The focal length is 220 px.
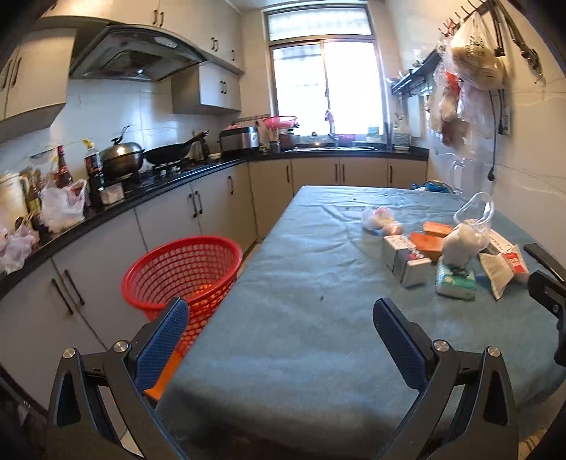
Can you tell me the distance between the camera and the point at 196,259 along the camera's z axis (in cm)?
40.9

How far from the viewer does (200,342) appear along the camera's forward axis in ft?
0.595

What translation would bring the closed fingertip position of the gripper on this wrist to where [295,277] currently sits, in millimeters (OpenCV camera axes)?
(19, 20, 143)

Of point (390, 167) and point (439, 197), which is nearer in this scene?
point (439, 197)

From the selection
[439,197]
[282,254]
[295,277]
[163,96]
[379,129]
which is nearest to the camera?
[295,277]

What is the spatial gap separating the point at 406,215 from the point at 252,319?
1.386 ft

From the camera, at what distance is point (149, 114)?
119.0 centimetres

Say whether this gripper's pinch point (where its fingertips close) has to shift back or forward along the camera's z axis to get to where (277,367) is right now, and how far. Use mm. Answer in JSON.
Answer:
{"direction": "forward", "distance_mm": 25}

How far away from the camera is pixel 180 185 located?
94.2 cm

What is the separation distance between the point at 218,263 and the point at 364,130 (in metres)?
2.046

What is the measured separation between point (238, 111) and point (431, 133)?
1.829 m

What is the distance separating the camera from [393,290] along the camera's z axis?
0.229 metres

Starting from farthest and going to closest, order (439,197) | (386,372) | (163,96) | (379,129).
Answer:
(379,129) → (163,96) → (439,197) → (386,372)

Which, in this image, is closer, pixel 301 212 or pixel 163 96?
pixel 301 212

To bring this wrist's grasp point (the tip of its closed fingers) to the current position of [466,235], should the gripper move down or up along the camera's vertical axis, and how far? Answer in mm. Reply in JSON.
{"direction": "up", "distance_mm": 34}

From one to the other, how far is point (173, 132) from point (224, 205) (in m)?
0.832

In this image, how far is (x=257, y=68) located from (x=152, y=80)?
1132 mm

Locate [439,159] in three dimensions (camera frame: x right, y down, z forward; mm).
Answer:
(1051, -506, 1095)

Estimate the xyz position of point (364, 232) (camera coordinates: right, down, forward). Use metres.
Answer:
(0.155, -0.005, 0.383)

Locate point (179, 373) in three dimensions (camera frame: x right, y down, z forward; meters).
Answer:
(-0.088, 0.121, 0.146)

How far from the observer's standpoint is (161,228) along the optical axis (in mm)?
840

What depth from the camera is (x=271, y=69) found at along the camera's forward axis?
1772 mm

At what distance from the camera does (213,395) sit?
0.129 meters

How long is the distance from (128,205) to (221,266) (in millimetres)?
540

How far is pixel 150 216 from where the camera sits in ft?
2.518

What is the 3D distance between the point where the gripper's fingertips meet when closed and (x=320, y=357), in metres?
0.083

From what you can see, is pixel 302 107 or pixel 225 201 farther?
pixel 302 107
